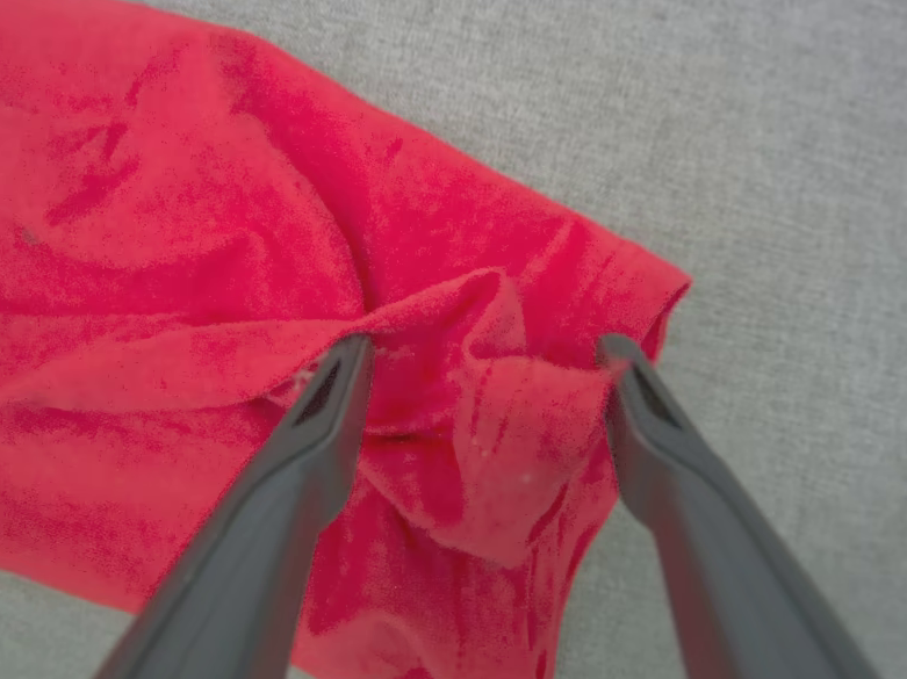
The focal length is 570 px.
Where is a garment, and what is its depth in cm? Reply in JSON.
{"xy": [81, 232], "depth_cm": 13.3}
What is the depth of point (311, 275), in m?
0.130
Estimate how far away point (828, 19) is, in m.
0.155
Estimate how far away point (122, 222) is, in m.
0.133
